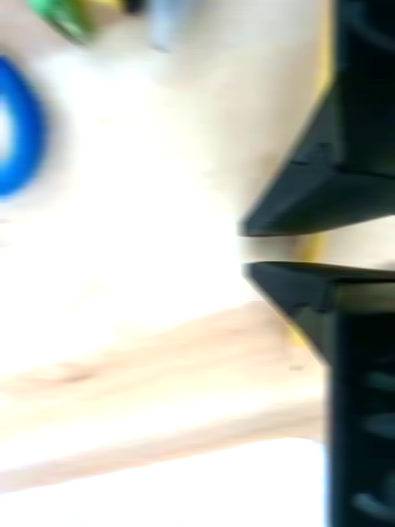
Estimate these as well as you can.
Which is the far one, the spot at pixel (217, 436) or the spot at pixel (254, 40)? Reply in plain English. It would be the spot at pixel (217, 436).
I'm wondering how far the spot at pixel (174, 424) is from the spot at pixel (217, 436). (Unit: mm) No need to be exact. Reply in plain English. Around 17 millimeters.
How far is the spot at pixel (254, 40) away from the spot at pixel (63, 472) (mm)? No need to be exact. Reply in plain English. Straight line: 155 millimeters.
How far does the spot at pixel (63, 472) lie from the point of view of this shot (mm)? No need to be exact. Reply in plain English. Somewhere near 131 millimeters.
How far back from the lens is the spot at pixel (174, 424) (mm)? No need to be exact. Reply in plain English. It's 125 millimeters away.
